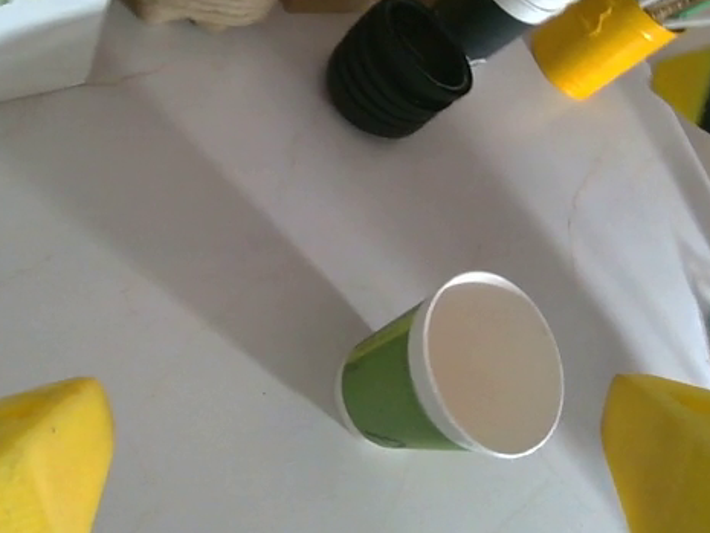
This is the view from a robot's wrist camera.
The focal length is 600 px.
- the green-sided paper cup lateral offset: Right by 55 mm
